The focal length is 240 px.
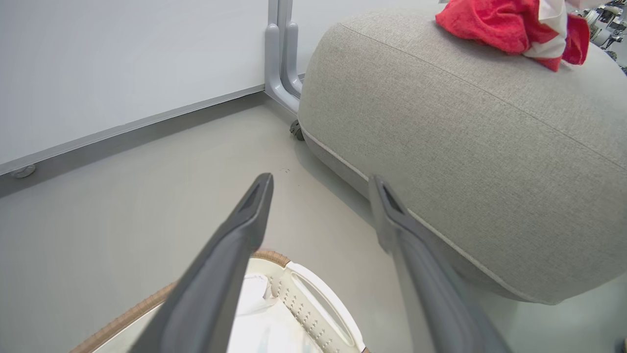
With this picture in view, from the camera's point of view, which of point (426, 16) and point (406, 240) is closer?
point (406, 240)

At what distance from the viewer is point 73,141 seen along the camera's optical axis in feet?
1.416

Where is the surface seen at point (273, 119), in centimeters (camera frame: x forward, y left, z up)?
(70.7, 12.2, 14.4)

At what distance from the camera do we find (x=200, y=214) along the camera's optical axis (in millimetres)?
462

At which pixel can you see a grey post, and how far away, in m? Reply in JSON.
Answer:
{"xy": [277, 50], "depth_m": 0.636}

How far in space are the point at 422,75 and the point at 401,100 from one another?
0.138 feet

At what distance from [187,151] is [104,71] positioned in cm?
21.9

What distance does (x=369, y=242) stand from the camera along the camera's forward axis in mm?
486

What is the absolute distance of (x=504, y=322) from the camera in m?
0.415

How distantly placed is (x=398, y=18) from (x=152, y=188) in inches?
21.88

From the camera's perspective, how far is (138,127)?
506 millimetres

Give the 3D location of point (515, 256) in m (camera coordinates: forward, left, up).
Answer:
(0.316, -0.274, -0.122)

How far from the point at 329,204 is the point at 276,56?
422mm

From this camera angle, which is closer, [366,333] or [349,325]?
[349,325]

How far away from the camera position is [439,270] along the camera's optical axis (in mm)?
63

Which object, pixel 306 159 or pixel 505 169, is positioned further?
pixel 306 159

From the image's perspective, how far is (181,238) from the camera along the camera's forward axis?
42.2cm

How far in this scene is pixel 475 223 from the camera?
1.094 ft
